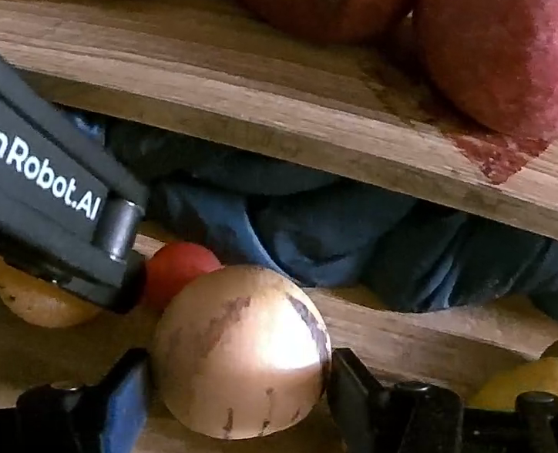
- Can you estimate how far the tan round fruit @ (240, 350) is from the point at (105, 335)?
- 7.6 centimeters
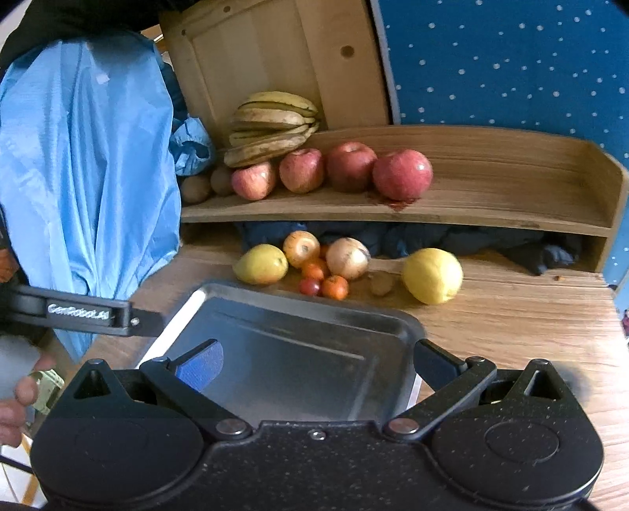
- Can you estimate how far the small brown kiwi @ (380, 283) is from the dark blue cloth @ (433, 235)?
- 9.0 centimeters
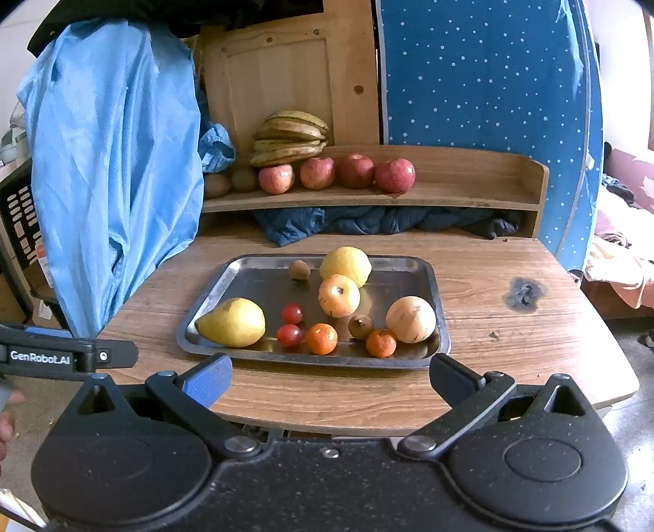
- Can you estimate how far the steel tray @ (254, 278) is from the shelf @ (470, 192)?
- 39.3 centimeters
